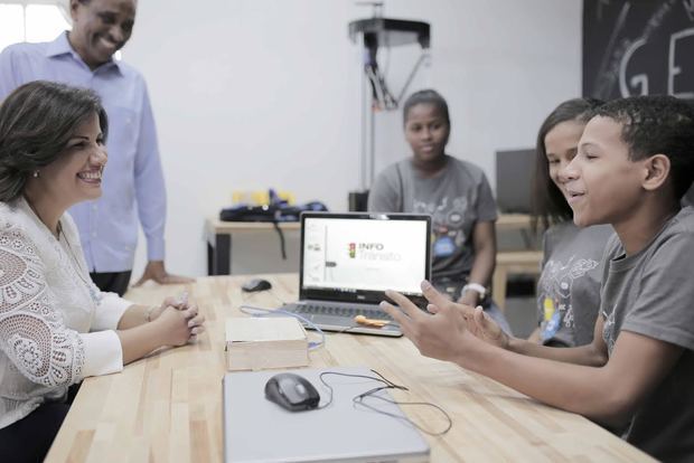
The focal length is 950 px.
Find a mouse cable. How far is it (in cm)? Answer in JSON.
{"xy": [387, 399], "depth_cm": 178.8}
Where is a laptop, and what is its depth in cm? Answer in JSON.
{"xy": [359, 267], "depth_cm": 249.9}
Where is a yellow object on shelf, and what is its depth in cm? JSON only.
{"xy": [260, 197], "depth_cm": 449.6}
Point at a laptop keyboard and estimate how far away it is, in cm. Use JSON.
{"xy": [339, 311], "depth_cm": 242.0}
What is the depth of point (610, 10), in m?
4.644
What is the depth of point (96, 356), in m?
1.956
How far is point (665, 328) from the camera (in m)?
1.753
